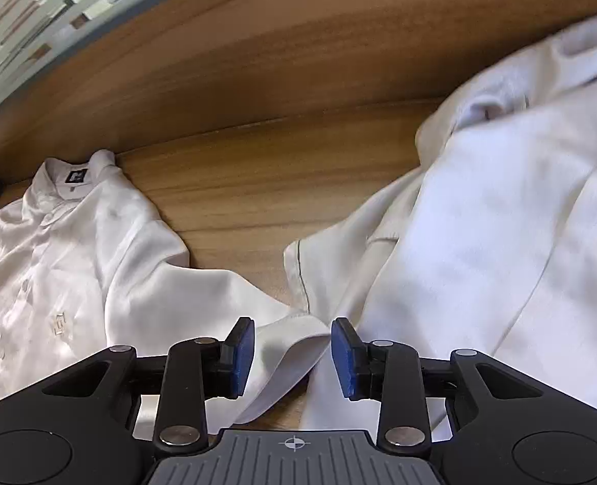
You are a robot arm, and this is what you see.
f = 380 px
From the camera, how far is point (553, 43)? Tell me briefly.

Roughly 11.7 cm.

Next, the distance between point (54, 39) and point (535, 473). Tell me briefly.

Looks like 39.4 cm.

Relative to the camera, is point (241, 298) farther off than point (535, 473)?

Yes

Estimate how far from the lens point (408, 412) is. Tell me briefly.

About 6.2 cm.

What distance separates point (54, 39) from the camera? Answer in a sentence.

The camera is 25.0 cm from point (54, 39).

What is the depth value of point (66, 325)? Tell me briefly.

Maybe 27.4 cm.

